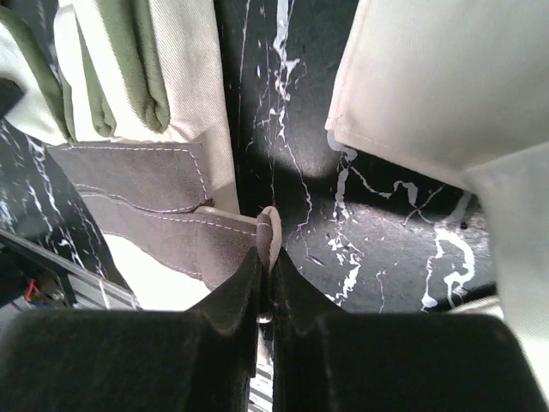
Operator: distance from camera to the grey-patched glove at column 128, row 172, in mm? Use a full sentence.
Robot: The grey-patched glove at column 128, row 172 lies at roughly 178 mm from the camera.
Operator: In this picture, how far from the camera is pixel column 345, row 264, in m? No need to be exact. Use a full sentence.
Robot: Pixel column 345, row 264 appears at a camera distance of 0.18 m.
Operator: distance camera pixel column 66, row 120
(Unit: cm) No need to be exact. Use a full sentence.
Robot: Along the camera's viewing axis, pixel column 66, row 120 is 18 cm out.
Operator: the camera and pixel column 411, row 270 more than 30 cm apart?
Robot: nope
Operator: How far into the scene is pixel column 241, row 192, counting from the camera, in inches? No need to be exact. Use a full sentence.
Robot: The depth of pixel column 241, row 192 is 8 in.
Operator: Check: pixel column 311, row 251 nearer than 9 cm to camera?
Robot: nope
